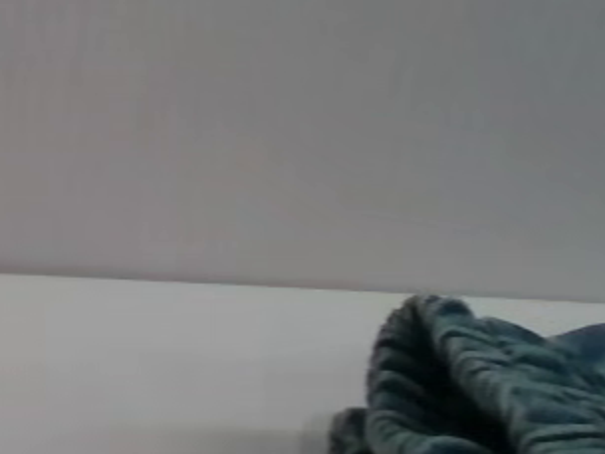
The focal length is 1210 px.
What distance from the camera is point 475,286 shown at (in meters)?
0.396

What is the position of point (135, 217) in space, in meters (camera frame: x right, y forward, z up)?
(-0.048, 0.348, 0.003)

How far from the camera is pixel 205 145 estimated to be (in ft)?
1.119

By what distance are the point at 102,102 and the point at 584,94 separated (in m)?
0.143

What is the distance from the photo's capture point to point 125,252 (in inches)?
13.98

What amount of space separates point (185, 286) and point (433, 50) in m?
0.101

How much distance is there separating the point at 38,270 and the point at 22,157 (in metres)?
0.039

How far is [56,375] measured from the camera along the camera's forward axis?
31.3 centimetres

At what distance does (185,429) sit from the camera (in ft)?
1.004

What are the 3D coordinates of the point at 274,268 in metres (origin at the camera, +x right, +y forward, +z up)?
(-0.009, 0.372, -0.013)

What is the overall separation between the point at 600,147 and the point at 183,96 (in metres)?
0.132

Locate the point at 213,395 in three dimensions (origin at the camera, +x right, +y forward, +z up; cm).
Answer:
(-2.4, 32.1, -4.5)

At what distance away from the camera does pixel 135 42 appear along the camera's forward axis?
0.318 metres

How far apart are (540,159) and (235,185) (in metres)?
0.095

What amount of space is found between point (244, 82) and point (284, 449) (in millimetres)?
100

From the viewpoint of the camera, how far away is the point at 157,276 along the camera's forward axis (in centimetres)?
36.3

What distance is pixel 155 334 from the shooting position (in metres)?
0.338

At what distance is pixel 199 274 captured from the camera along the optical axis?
14.44 inches
